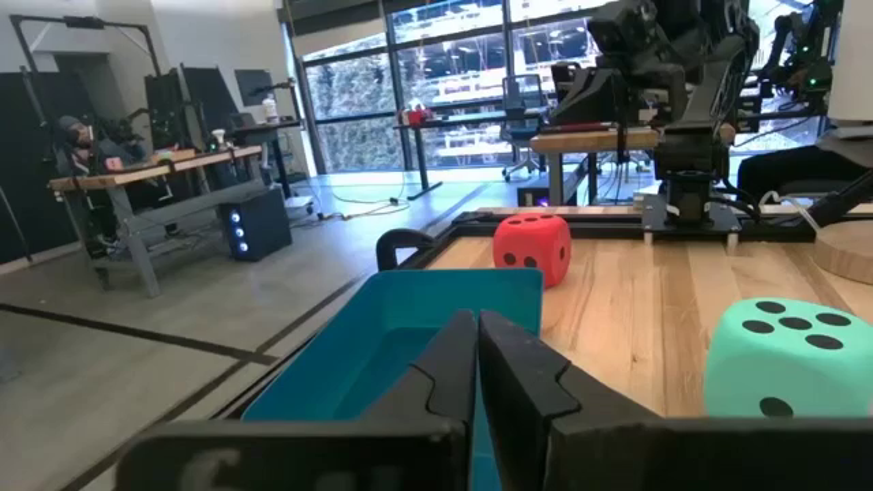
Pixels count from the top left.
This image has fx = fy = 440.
Which one's closer to my fingers, the teal tray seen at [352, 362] or the red die seen at [532, 237]?
The teal tray.
Which way should I jog the tool to line it up with the turquoise die seen at [789, 360], left or right?
Right.
Is the turquoise die seen at [789, 360] still farther away than 30 cm along the line the tool tip is pointing? (Y/N)
N.
Determine the vertical component, in the gripper camera image, of the turquoise die seen at [789, 360]'s offset from the gripper's pointing line. I need it in cm.
Down by 9.5 cm.
